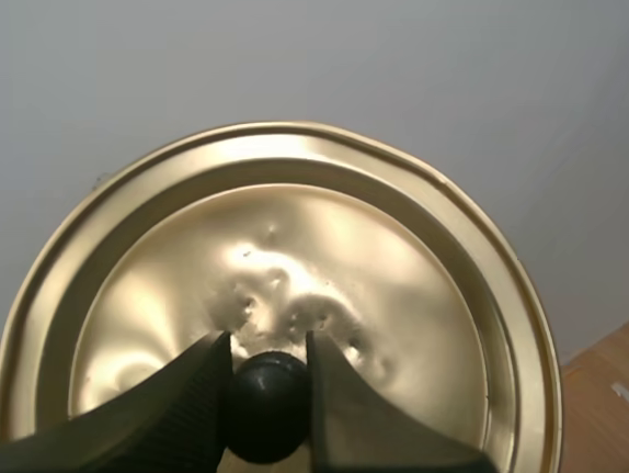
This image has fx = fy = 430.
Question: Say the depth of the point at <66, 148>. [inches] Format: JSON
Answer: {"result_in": 10.7}

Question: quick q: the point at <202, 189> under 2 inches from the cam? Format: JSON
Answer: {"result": false}

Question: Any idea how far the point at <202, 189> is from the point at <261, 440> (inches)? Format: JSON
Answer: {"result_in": 3.2}

